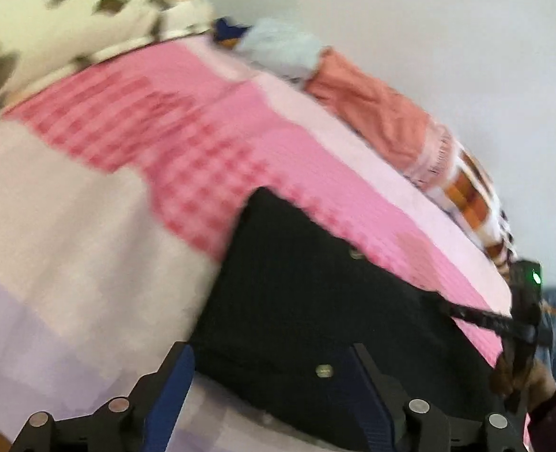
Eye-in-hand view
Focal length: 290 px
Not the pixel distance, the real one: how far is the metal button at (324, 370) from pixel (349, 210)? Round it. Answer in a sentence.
Taking depth into account, the metal button at (324, 370) and pixel (349, 210) are 26 centimeters apart.
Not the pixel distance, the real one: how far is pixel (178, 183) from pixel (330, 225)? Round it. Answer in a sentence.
Taking depth into account, pixel (178, 183) and pixel (330, 225) are 19 centimeters apart.
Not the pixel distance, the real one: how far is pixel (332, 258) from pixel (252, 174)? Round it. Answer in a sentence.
Taking depth into account, pixel (332, 258) and pixel (252, 174) are 15 centimeters apart.
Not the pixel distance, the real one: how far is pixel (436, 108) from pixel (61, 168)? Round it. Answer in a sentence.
Taking depth into account, pixel (436, 108) and pixel (61, 168) are 82 centimeters apart.
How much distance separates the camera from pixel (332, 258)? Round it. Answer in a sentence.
The depth of pixel (332, 258) is 26 centimeters.
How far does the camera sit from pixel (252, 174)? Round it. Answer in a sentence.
The estimated depth of pixel (252, 174) from the camera is 35 centimeters.
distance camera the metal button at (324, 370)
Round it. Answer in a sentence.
Seen from the camera, the metal button at (324, 370) lies at a depth of 21 centimeters.
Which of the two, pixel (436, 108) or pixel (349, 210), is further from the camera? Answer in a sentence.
Of pixel (436, 108) and pixel (349, 210), the more distant from the viewpoint is pixel (436, 108).
